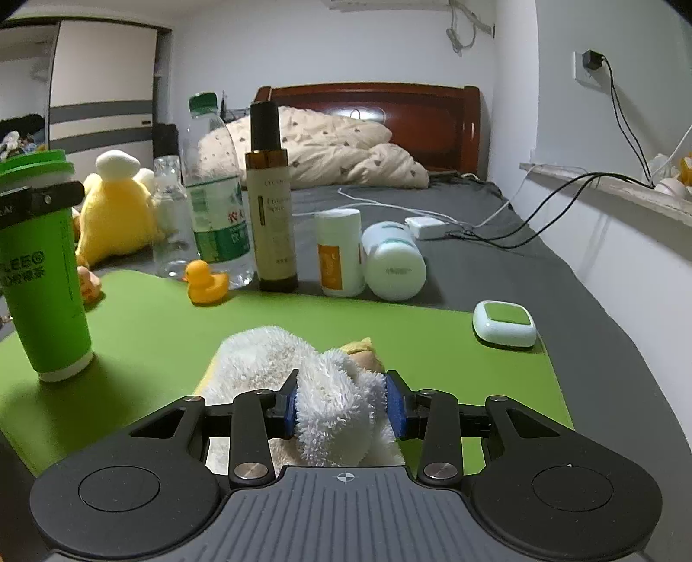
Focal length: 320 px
more remote of the spot at pixel (461, 188) and the spot at pixel (451, 381):
spot at pixel (461, 188)
the spot at pixel (120, 327) distance to camera (inches):
10.0
sensor-to-spot at pixel (315, 300) distance (inches):
12.3
the spot at pixel (430, 40) distance to camera (inches):
57.8
the spot at pixel (548, 368) z-depth (inches):
8.1
the spot at pixel (564, 254) distance from lens (inches):
18.7
